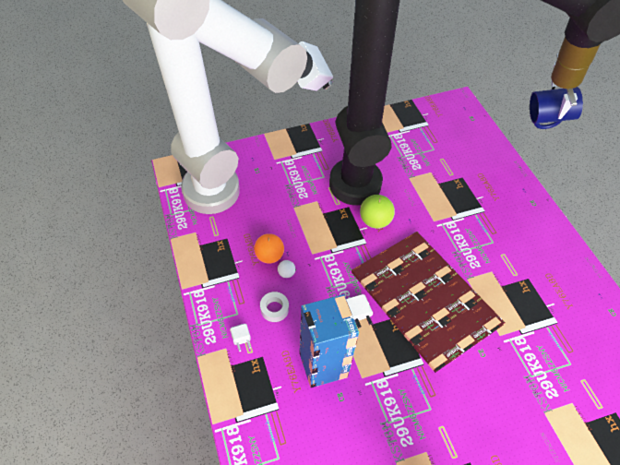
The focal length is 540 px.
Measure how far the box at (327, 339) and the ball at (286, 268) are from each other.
28 cm
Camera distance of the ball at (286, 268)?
105 cm
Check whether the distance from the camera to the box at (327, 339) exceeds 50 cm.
Yes
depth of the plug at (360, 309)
101 cm
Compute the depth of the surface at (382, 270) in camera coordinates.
108 cm
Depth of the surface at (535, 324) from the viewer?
103 cm
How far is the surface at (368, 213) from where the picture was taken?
110 cm
